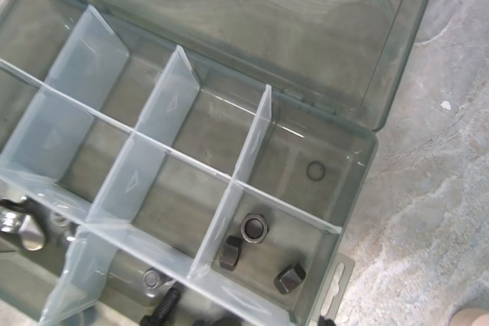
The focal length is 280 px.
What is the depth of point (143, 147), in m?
0.199
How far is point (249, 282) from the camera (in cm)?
21.7
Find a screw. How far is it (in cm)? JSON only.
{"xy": [152, 323], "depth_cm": 20.1}
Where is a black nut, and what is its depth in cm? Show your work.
Pixel: (290, 278)
Edges: (277, 289), (302, 268)
Apparent span = sqrt((302 - 277)^2 + (289 - 268)^2) = 33 px
Real span: about 2.2 cm
Distance = focal length * real span / apparent span = 280 * 2.2 / 33 = 18.7 cm
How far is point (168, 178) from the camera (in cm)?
23.4
